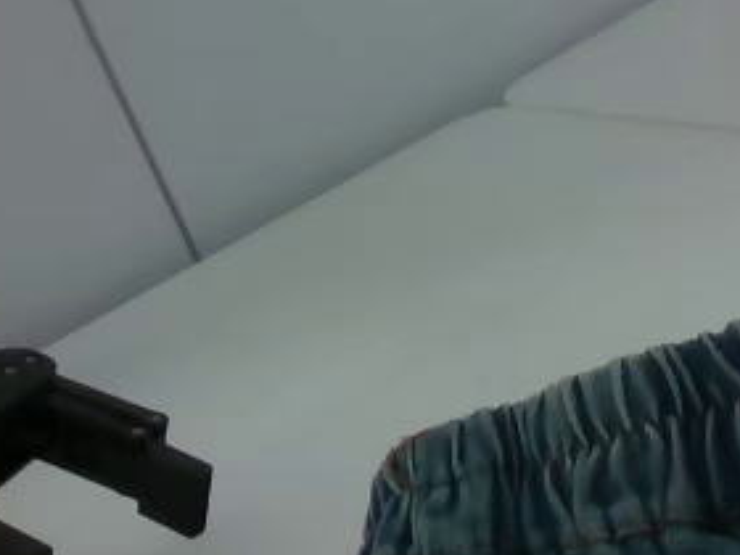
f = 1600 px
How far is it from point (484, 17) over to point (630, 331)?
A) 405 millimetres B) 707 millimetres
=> A) 405 millimetres
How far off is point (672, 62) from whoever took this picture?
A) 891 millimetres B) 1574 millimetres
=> A) 891 millimetres
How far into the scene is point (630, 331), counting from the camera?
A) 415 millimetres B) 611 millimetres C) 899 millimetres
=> B) 611 millimetres
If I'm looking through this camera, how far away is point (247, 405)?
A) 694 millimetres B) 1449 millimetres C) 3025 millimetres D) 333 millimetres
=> A) 694 millimetres
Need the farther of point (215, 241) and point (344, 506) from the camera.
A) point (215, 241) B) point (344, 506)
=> A) point (215, 241)
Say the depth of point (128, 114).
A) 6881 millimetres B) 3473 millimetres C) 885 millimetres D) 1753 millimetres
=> C) 885 millimetres
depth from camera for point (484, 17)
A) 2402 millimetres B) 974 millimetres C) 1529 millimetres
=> B) 974 millimetres
